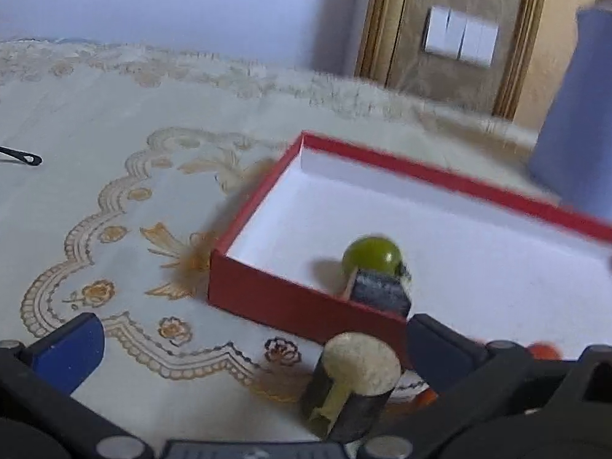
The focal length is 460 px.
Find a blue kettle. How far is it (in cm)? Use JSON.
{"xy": [594, 153], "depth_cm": 38.8}
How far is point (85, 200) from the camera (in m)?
0.295
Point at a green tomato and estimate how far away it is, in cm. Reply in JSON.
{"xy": [376, 253], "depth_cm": 23.5}
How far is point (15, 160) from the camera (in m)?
0.328
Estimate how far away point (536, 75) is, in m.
0.937
